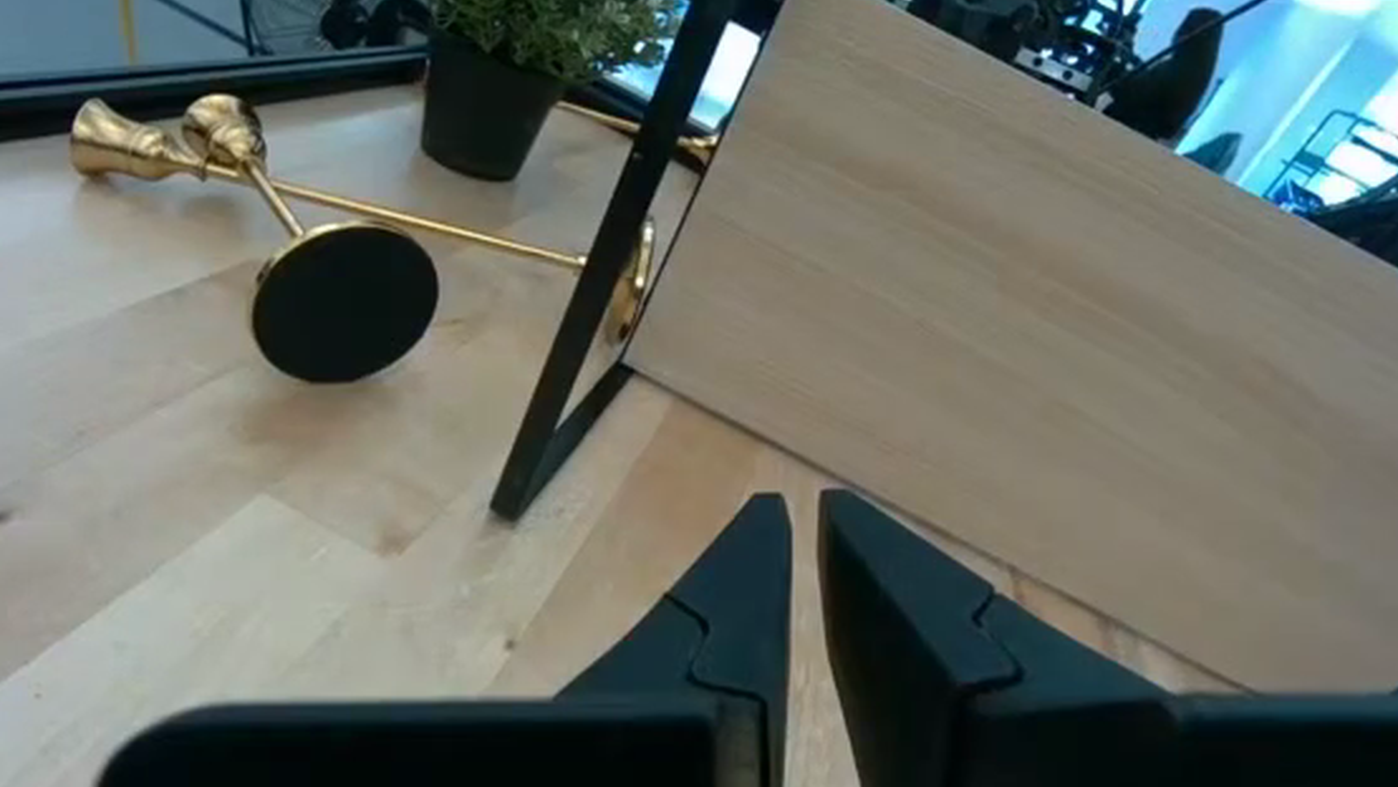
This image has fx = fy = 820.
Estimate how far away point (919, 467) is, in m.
0.400
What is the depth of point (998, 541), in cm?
40.8
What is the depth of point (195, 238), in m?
0.347
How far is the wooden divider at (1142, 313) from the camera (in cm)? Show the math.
Actual span ≈ 19.9 cm
Endpoints: (1014, 562), (1214, 177)
Apparent span = √((1214 − 1014)² + (562 − 177)²) = 434 px
Depth = focal length × actual span / apparent span = 820 × 19.9 / 434 = 37.6 cm
